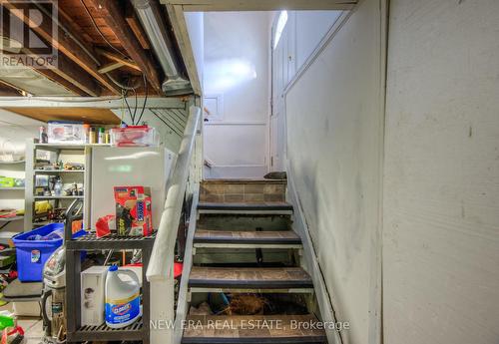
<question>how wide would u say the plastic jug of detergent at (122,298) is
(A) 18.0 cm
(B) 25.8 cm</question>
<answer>A</answer>
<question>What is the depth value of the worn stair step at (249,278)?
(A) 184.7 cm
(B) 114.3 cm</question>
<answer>A</answer>
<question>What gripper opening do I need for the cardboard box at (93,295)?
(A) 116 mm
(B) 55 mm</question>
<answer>A</answer>
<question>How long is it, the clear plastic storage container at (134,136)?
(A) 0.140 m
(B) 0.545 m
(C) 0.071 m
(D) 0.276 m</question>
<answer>D</answer>
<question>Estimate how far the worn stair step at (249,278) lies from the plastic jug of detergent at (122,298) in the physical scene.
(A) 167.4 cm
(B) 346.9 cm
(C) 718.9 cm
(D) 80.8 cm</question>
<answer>D</answer>
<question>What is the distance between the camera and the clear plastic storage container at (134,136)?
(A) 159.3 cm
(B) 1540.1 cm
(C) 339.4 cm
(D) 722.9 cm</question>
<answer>A</answer>
